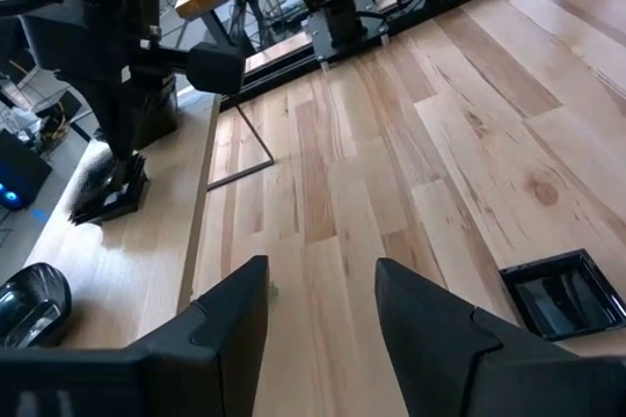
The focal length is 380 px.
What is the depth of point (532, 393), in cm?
4.8
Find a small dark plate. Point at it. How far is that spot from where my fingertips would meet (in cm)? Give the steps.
Where the fingertips would meet: at (329, 277), depth ~ 11.0 cm
Small dark plate: at (572, 306), depth ~ 27.5 cm
Forward = object depth - fingertip depth = 27.5 - 11.0 = 16.5 cm
Right of the fingertips ~ 19.6 cm
Down from the fingertips ~ 5.1 cm
Straight-line distance = sqrt(forward**2 + right**2 + down**2) = sqrt(16.5**2 + 19.6**2 + 5.1**2) = 26.1 cm
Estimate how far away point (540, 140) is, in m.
0.38
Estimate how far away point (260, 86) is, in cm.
72.0
